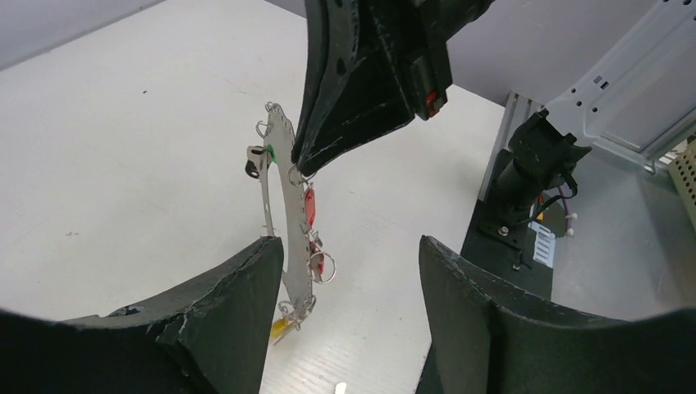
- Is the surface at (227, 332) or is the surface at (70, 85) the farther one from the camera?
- The surface at (70, 85).
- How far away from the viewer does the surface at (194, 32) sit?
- Roughly 25.8 inches.
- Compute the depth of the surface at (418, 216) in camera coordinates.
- Roughly 19.5 inches.
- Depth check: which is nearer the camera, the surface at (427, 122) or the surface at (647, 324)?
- The surface at (647, 324).
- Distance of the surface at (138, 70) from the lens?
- Roughly 22.2 inches.
